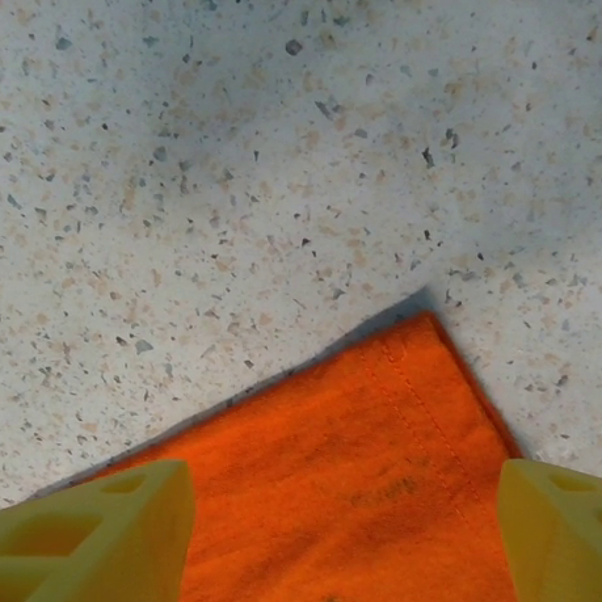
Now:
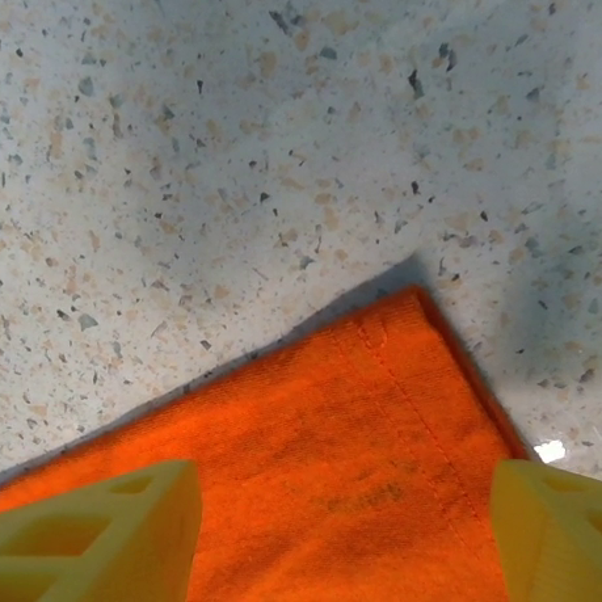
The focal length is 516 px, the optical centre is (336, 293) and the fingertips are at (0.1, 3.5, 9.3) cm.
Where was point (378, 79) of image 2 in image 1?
[399, 153]
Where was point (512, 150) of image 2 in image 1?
[501, 206]
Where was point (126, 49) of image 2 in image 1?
[197, 126]
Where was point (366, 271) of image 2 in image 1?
[387, 300]
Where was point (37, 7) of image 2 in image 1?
[124, 92]
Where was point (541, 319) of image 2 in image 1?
[525, 336]
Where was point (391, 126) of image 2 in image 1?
[409, 188]
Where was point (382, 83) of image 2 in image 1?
[402, 156]
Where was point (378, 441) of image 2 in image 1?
[396, 440]
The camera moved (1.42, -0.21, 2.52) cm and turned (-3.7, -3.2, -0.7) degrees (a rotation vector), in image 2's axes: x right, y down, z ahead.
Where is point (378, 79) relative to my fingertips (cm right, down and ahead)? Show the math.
In image 1: (399, 153)
Lens distortion: small
Without the rotation = (399, 153) rotated by (3.7, 3.2, 0.7) degrees = (432, 116)
Shift in x = 432 − 378 = 54 px
Pixels from centre = 432 − 336 = 96 px
Depth = (focal length × move right − pixels from centre × move ahead) ÷ shift = (516 × 1.42 − 96 × 2.52) ÷ 54 = (732.72 − 241.92) ÷ 54 = 490.8 ÷ 54 = 9.1 cm
Right of the camera = (x − centre x) × depth ÷ focal length = (378 − 336) × 9.1 ÷ 516 = 0.7 cm
Down from the camera = (y − centre y) × depth ÷ focal length = (79 − 293) × 9.1 ÷ 516 = -3.8 cm
From the fingertips = (right, down, depth) − fingertips = (0.7, -3.8, 9.1) − (0.1, 3.5, 9.3) = (0.6, -7.3, -0.2) cm
Would closing now pinch that exact spot? no
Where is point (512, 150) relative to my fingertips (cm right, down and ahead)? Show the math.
In image 1: (501, 206)
Lens distortion: small
Without the rotation = (501, 206) rotated by (3.7, 3.2, 0.7) degrees = (537, 171)
Shift in x = 537 − 512 = 25 px
Pixels from centre = 537 − 336 = 201 px
Depth = (focal length × move right − pixels from centre × move ahead) ÷ shift = (516 × 1.42 − 201 × 2.52) ÷ 25 = (732.72 − 506.52) ÷ 25 = 226.2 ÷ 25 = 9.0 cm
Right of the camera = (x − centre x) × depth ÷ focal length = (512 − 336) × 9.0 ÷ 516 = 3.1 cm
Down from the camera = (y − centre y) × depth ÷ focal length = (150 − 293) × 9.0 ÷ 516 = -2.5 cm
From the fingertips = (right, down, depth) − fingertips = (3.1, -2.5, 9.0) − (0.1, 3.5, 9.3) = (3.0, -6.0, -0.3) cm
Would closing now pinch that exact spot? no
